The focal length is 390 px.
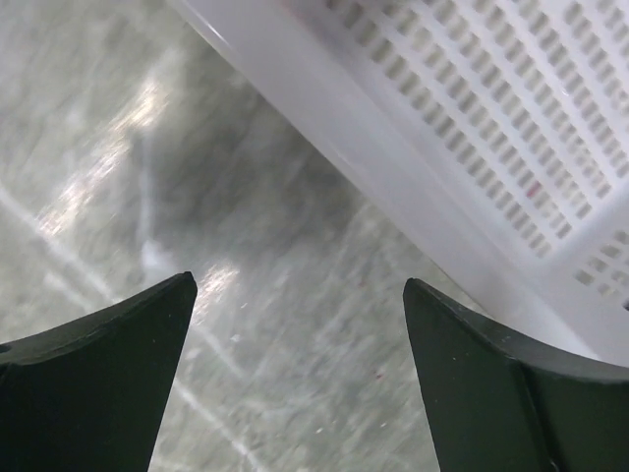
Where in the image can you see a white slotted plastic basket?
[393,187]

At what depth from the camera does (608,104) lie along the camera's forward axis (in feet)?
0.651

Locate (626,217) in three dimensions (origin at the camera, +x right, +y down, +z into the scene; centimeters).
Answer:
(17.6, -1.2, 21.3)

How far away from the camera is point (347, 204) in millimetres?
192

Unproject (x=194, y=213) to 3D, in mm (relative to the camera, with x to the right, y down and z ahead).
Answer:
(-54, -11, 176)

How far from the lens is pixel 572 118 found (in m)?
0.198

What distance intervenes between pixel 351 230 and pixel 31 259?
146 millimetres

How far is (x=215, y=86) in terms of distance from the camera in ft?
0.523

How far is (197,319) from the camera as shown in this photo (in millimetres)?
194

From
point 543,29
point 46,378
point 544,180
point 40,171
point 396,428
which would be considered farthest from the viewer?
point 396,428

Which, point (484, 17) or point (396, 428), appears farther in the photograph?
point (396, 428)

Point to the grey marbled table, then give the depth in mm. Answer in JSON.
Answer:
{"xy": [147, 177], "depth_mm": 165}

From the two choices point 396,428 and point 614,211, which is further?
point 396,428

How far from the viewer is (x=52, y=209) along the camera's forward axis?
161 mm

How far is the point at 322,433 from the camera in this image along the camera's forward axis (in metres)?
0.243

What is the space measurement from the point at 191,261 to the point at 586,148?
0.215 meters

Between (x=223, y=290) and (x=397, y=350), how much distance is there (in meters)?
0.113

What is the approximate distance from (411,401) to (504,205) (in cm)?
13.9

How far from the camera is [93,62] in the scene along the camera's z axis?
0.146 m
